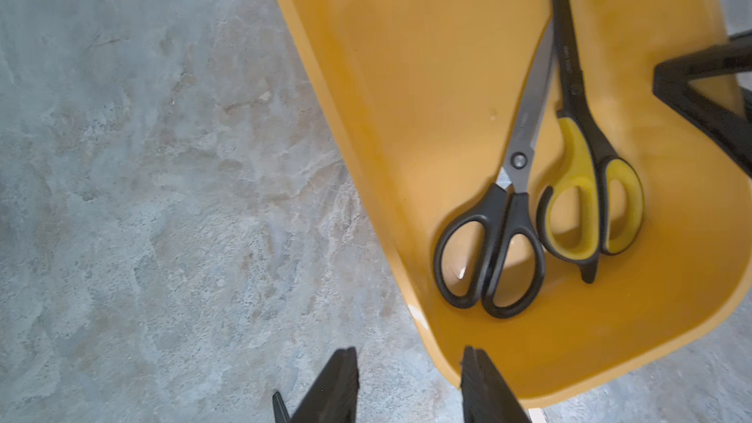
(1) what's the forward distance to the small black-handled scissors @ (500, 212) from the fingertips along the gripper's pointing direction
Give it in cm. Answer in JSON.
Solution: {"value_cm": 10.7}
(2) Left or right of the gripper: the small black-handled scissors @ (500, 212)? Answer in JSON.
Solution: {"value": "right"}
